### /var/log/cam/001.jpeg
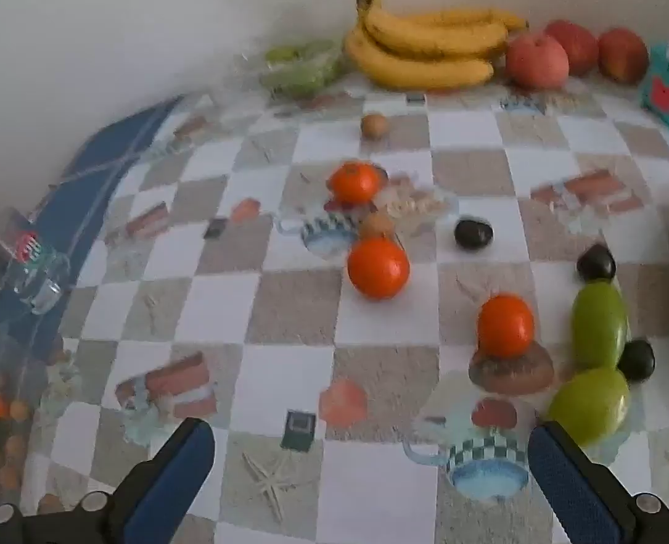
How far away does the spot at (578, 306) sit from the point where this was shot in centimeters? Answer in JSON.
{"answer_cm": 19.0}
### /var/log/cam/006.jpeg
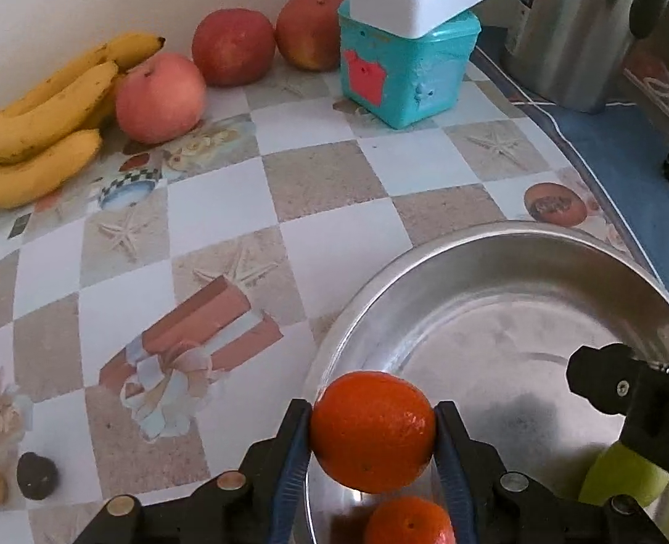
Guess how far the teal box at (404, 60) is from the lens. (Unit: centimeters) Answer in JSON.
{"answer_cm": 20.8}
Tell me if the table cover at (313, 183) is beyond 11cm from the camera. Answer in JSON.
{"answer": true}
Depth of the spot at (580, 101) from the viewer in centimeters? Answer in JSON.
{"answer_cm": 28.9}
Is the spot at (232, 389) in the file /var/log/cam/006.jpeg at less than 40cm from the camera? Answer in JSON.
{"answer": true}
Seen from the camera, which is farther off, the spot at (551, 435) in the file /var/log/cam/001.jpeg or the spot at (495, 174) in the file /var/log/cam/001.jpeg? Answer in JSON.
{"answer": "spot at (495, 174) in the file /var/log/cam/001.jpeg"}
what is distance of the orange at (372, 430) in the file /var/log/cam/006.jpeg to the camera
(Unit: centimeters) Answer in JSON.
{"answer_cm": 9.7}
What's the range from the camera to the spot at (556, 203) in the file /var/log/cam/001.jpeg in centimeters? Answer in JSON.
{"answer_cm": 26.0}
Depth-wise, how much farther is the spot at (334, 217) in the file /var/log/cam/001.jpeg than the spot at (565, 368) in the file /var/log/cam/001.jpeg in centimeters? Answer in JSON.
{"answer_cm": 11.4}
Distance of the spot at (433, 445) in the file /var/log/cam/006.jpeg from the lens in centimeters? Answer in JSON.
{"answer_cm": 10.3}
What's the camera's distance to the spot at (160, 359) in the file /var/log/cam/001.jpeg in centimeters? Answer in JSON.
{"answer_cm": 27.3}
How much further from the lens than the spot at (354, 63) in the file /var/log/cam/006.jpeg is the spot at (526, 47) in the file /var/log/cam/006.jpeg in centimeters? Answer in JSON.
{"answer_cm": 4.5}
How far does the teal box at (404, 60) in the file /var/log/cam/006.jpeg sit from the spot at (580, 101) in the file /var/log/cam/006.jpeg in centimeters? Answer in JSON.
{"answer_cm": 21.5}
